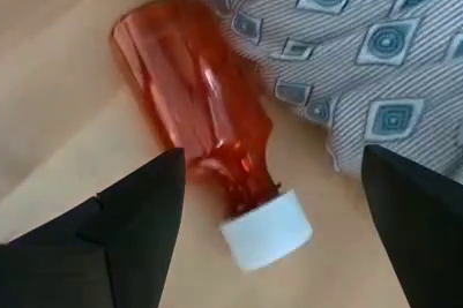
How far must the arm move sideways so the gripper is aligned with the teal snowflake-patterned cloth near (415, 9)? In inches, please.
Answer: Just about 1.7 in to the right.
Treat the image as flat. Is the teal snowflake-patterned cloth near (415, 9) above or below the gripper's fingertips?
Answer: The teal snowflake-patterned cloth near (415, 9) appears above the gripper's fingertips in the image.
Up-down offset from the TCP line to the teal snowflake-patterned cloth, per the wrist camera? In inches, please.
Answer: Jog 1.7 in up.
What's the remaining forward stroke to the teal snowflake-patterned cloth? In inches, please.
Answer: 1.2 in in the pointing direction.
